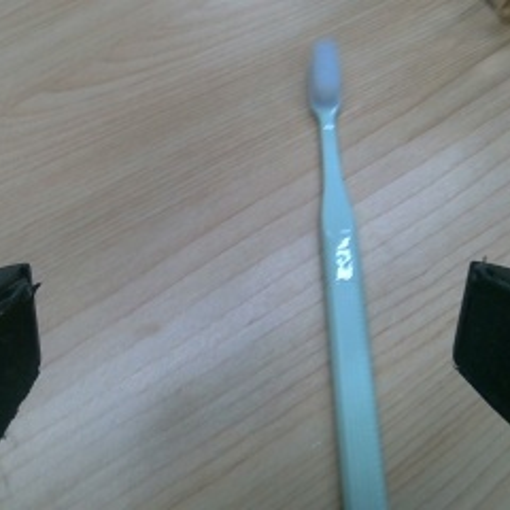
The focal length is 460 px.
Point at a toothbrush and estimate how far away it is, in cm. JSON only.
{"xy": [362, 483], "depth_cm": 14.0}
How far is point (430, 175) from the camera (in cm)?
17.8
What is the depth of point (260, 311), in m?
0.167
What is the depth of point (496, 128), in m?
0.182
